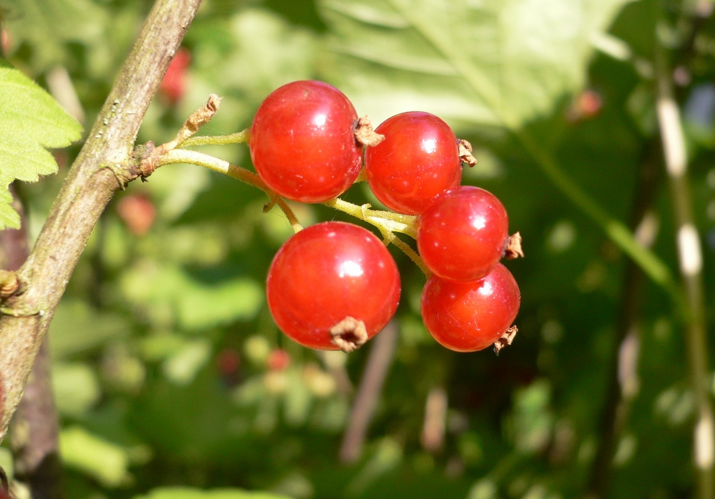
Estimate, in the real 3D scene, the distance from the glossy red fruit seen at (333,286) to the berry stem seen at (229,172). Roughly 0.5 inches
How far back from the lens is the berry stem seen at (229,172)? Roughly 2.9 inches
i need the depth for the glossy red fruit seen at (333,286) Roughly 2.8 inches
Quick sanity check: the cluster of red currants seen at (350,256) more than 5 inches out from the camera? True or false? False
What distance is the spot at pixel (462,262) from the camera at? Roughly 2.9 inches
Tell me the distance between the camera and the spot at pixel (19,341). Roughly 2.8 inches
I'd like the distance from the camera to the spot at pixel (383,271). Roughly 2.9 inches
Find the distance between the spot at pixel (383,271) and the cluster of red currants seen at (350,256). Roughly 0.1 inches
